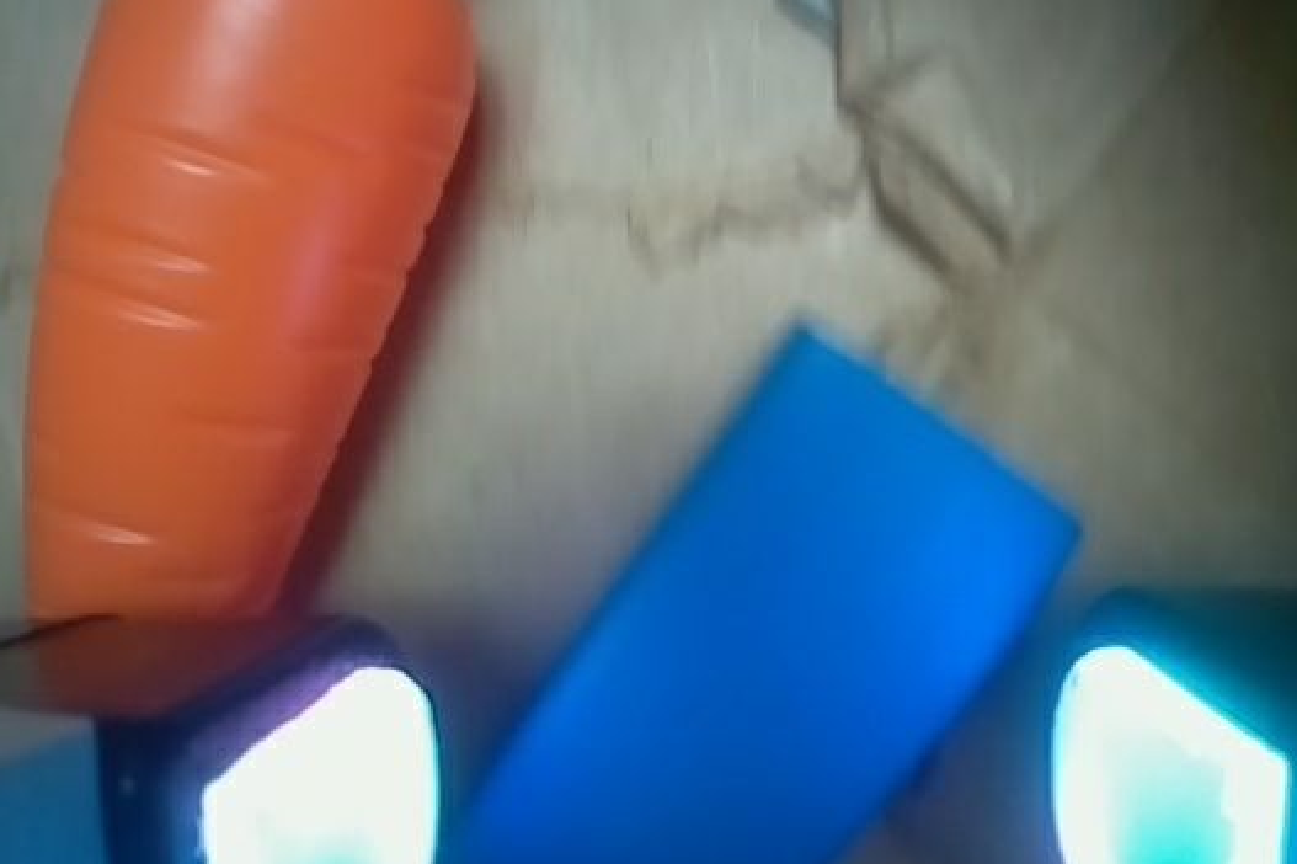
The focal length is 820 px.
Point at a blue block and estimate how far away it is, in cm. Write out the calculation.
Pixel: (842, 569)
Opposite edges: (605, 603), (888, 800)
Span in the image = √((888 − 605)² + (800 − 603)²) = 345 px
Actual span ≈ 2.9 cm
Distance = focal length × actual span / span in the image = 820 × 2.9 / 345 = 6.9 cm
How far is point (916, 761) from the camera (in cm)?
6.6
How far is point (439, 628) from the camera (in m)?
0.079
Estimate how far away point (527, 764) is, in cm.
6.6
